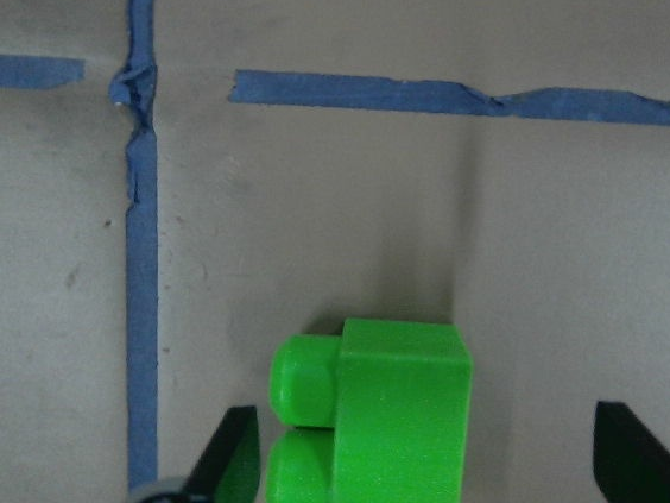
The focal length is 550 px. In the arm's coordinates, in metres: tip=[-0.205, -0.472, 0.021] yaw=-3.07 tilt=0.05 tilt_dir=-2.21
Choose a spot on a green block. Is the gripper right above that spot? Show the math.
Green block: at (392, 408)
Where the gripper would land: (423, 416)
Gap right in the image ≈ -0.009 m
Gap up in the image ≈ 0.005 m
Image right, in the arm's axes = (cos(yaw), sin(yaw)) = (cos(-3.07), sin(-3.07)) = (-0.997, -0.072)
Image up, in the arm's axes = (-sin(yaw), cos(yaw)) = (0.072, -0.997)
Move = gap right × image right + gap up × image up = -0.009 × (-0.997, -0.072) + 0.005 × (0.072, -0.997) = (0.009, -0.004) m
Target = tip + move = (-0.205, -0.472) + (0.009, -0.004) = (-0.196, -0.476) m
Distance to move = √(0.009² + (-0.004)²) = 0.010 m
Lined up (within 0.02 m)? 0.010 < 0.02, so yes
